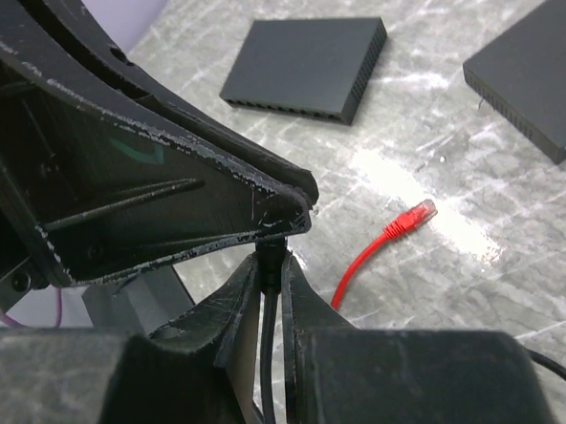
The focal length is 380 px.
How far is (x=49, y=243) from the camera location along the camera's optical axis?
0.372 ft

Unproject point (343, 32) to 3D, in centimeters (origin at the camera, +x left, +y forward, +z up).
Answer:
(-5.8, 35.8, 17.1)

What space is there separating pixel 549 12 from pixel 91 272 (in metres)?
0.33

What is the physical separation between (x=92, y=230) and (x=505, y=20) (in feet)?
1.15

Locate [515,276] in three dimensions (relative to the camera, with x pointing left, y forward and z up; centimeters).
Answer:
(-15.7, 25.1, -4.3)

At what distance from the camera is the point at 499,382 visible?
0.03 metres

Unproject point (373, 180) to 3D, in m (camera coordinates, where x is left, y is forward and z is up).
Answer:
(-0.078, 0.324, 0.027)

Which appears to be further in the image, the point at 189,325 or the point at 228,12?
the point at 228,12

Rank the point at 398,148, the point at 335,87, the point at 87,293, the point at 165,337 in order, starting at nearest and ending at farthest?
the point at 165,337
the point at 398,148
the point at 335,87
the point at 87,293

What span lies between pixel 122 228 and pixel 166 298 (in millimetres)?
294

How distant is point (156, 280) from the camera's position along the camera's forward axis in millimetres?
415

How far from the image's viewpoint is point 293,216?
0.390 feet

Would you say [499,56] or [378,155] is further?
[378,155]

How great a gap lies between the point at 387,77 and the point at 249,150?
0.27 metres

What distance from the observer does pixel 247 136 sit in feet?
1.36

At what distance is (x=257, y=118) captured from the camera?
41.5 cm

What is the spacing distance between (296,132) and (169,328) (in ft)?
1.07

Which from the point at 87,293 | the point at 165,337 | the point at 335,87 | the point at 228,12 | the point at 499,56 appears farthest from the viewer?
the point at 228,12

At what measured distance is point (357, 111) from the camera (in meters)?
0.35

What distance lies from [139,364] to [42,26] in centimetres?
11.3

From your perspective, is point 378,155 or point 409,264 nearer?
point 409,264

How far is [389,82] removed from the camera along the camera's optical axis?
13.61 inches

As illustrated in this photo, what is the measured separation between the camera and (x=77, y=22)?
11.6cm
